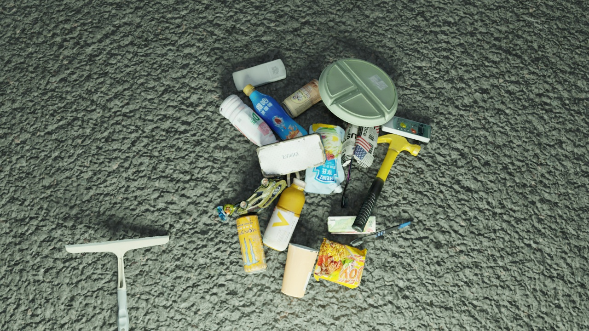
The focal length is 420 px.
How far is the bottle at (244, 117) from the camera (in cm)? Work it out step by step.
Opposite edges: (226, 97), (274, 143)
True size: about 17.9 cm
Apparent size = sqrt((274 - 226)^2 + (143 - 97)^2) = 66 px
Distance = focal length * true size / apparent size = 420 * 17.9 / 66 = 113.9 cm
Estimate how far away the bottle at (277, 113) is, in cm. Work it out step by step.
Opposite edges: (246, 85), (297, 137)
True size: about 20.0 cm
Apparent size = sqrt((297 - 246)^2 + (137 - 85)^2) = 73 px
Distance = focal length * true size / apparent size = 420 * 20.0 / 73 = 115.1 cm
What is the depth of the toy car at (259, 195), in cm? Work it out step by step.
Opposite edges: (277, 178), (241, 215)
True size: about 13.2 cm
Apparent size = sqrt((277 - 241)^2 + (215 - 178)^2) = 52 px
Distance = focal length * true size / apparent size = 420 * 13.2 / 52 = 106.6 cm
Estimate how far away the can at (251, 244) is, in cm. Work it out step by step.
Opposite edges: (246, 215), (256, 272)
True size: about 15.1 cm
Apparent size = sqrt((256 - 246)^2 + (272 - 215)^2) = 58 px
Distance = focal length * true size / apparent size = 420 * 15.1 / 58 = 109.3 cm
